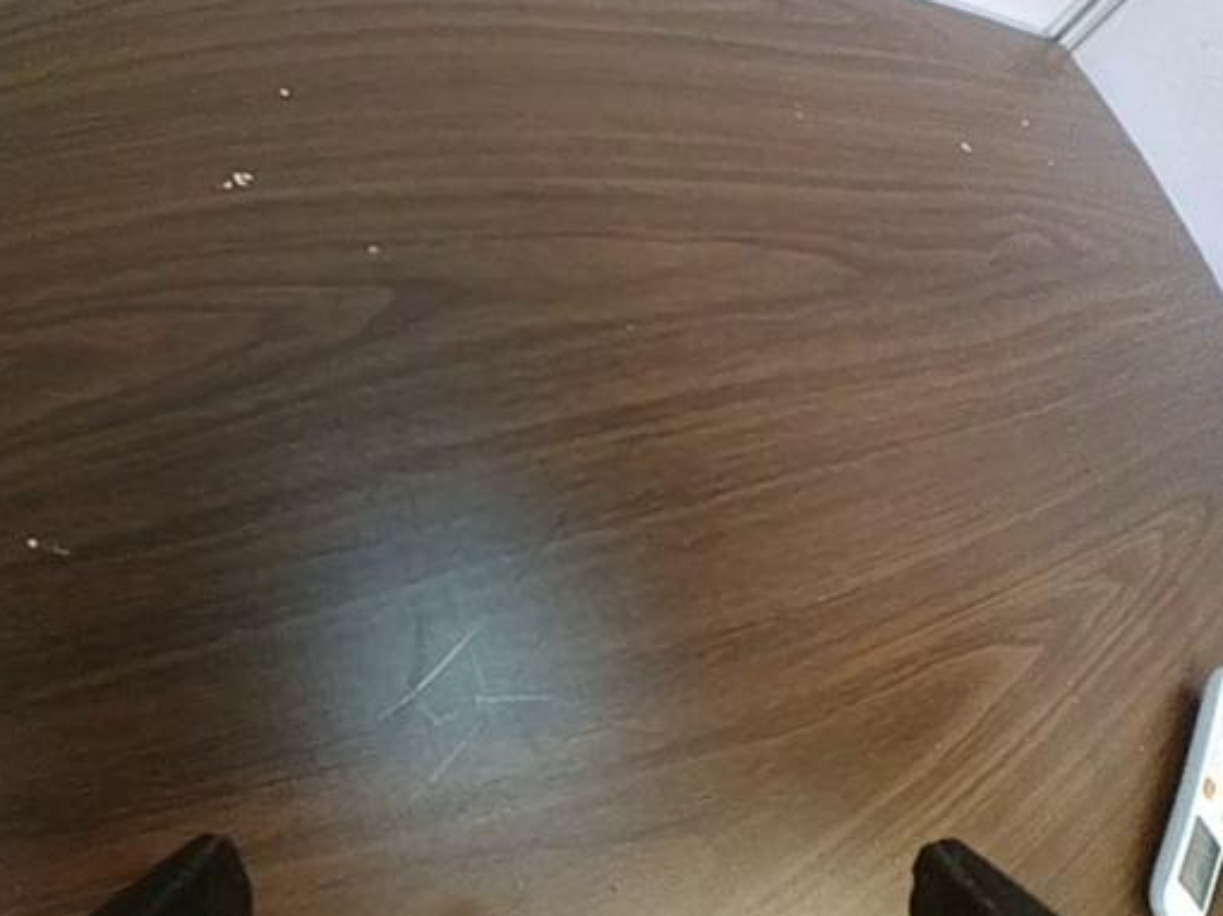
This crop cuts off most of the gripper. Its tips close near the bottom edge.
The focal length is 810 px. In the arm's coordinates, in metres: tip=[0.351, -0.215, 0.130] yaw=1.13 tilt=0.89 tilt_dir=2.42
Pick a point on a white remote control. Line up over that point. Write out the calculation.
White remote control: at (1190, 854)
Spot straight below the gripper: (426, 850)
Error right in the picture ≈ 0.337 m
Error up in the picture ≈ -0.035 m
Picture right, in the arm's axes = (cos(yaw), sin(yaw)) = (cos(1.13), sin(1.13)) = (0.427, 0.904)
Picture up, in the arm's axes = (-sin(yaw), cos(yaw)) = (-0.904, 0.427)
Move = error right × picture right + error up × picture up = 0.337 × (0.427, 0.904) + (-0.035) × (-0.904, 0.427) = (0.176, 0.290) m
Goal = tip + move = (0.351, -0.215) + (0.176, 0.290) = (0.527, 0.075) m
Length of the move = √(0.176² + 0.290²) = 0.339 m
Lined up to begin with (within 0.02 m)? 0.339 ≥ 0.02, so no
